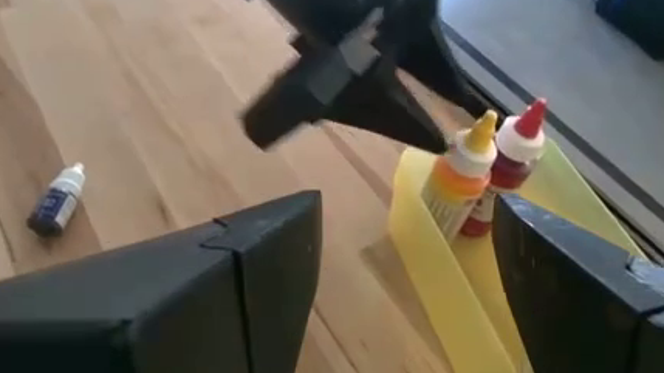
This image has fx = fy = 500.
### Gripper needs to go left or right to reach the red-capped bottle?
Right

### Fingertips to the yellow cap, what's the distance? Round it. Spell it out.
Nineteen centimetres

